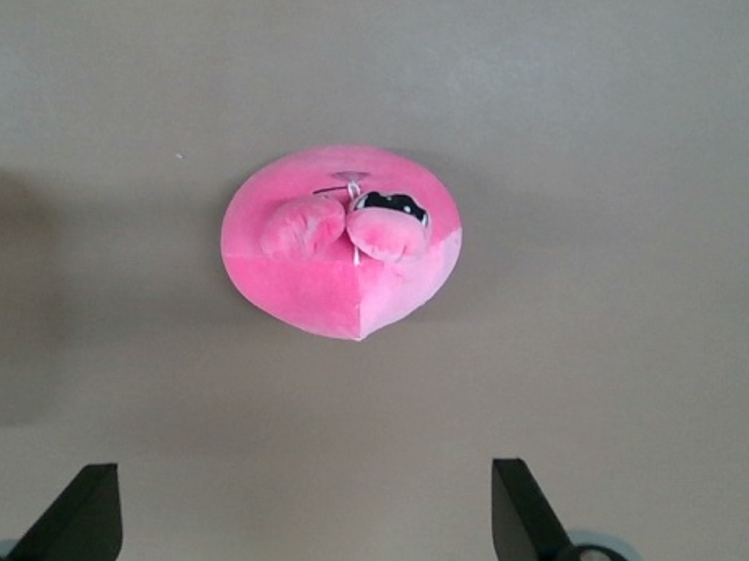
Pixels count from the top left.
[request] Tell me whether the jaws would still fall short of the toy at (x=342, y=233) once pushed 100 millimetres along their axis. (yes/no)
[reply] yes
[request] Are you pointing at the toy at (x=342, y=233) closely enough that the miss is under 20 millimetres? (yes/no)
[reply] no
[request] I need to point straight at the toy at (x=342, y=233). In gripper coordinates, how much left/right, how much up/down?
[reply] right 9 millimetres and up 37 millimetres
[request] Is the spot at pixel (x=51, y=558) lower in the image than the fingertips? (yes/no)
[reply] yes
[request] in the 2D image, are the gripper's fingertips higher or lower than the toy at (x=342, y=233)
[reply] lower
